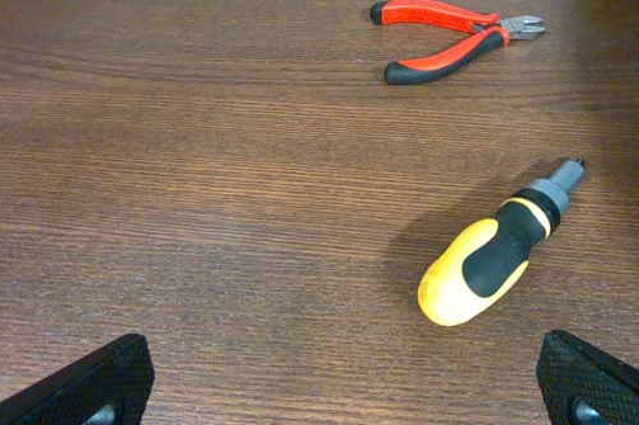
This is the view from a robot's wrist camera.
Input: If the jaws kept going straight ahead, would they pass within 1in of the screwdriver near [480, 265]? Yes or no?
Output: no
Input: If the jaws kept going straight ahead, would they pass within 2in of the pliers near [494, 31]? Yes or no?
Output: no
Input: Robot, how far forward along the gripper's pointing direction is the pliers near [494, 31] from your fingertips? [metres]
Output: 0.205
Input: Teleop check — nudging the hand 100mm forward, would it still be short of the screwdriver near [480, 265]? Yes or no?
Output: no
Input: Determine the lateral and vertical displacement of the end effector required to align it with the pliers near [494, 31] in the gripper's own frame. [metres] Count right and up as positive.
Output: [0.090, 0.060]
